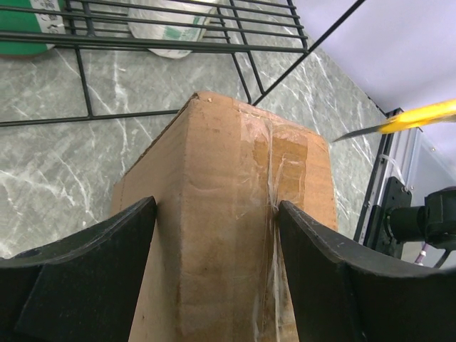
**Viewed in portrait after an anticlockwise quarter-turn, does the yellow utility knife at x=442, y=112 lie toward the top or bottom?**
Top.

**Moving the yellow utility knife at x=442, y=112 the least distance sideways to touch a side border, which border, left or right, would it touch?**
Right.

